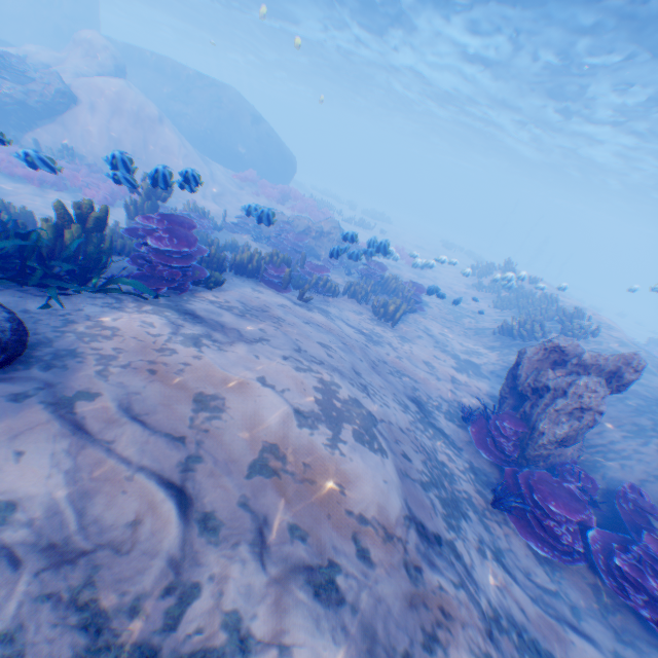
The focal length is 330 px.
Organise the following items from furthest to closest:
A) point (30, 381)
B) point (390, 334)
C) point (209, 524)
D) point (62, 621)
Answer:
1. point (390, 334)
2. point (30, 381)
3. point (209, 524)
4. point (62, 621)

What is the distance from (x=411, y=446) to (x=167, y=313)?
167 inches

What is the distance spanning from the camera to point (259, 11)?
56.4ft

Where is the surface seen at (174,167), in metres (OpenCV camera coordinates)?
(-7.90, -8.27, 16.80)

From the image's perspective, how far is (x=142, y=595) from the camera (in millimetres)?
1926

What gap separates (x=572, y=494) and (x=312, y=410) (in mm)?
4883

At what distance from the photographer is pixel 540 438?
6.20 m

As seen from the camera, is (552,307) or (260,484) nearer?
(260,484)

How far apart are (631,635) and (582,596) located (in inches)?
22.4

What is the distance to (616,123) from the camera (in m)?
22.5

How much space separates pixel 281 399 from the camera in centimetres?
384

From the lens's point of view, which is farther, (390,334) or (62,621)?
(390,334)

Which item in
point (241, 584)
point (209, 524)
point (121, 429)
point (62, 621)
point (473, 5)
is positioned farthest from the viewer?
point (473, 5)

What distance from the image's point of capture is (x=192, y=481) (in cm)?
261

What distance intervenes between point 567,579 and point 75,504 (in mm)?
6433

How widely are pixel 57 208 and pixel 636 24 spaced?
20.9 m

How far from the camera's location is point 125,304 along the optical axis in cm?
487

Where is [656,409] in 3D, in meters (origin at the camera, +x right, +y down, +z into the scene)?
(7.77, 1.92, 7.81)

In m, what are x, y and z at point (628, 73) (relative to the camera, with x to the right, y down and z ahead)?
(14.93, -12.73, 16.39)

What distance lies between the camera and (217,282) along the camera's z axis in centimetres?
717

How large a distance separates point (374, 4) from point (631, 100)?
15.7 m

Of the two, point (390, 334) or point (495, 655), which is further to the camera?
point (390, 334)

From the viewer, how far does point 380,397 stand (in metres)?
5.87
